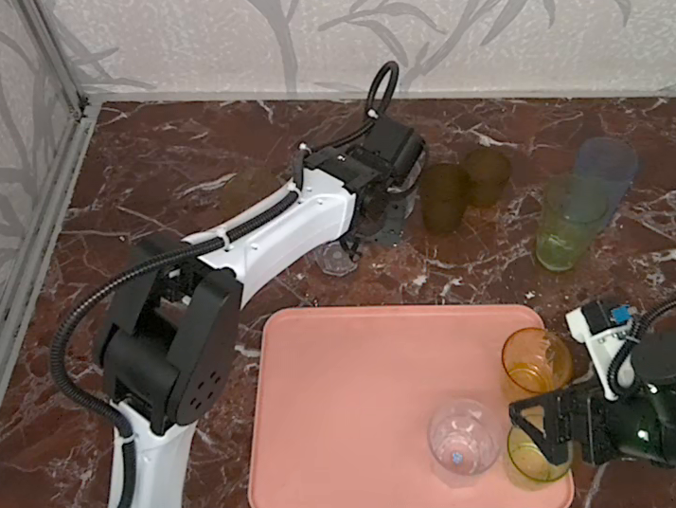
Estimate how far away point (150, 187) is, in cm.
112.6
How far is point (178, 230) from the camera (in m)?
1.063
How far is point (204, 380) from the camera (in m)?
0.532
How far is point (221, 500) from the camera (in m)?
0.818
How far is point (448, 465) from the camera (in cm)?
84.1
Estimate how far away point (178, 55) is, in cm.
121.7
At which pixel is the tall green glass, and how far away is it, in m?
(570, 213), 0.940 m
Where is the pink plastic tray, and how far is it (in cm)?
(339, 432), 85.6 cm
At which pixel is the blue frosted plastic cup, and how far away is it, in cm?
(605, 170), 100.7 cm
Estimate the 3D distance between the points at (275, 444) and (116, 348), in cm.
38.0
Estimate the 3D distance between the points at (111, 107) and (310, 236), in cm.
74.3
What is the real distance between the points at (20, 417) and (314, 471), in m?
0.383
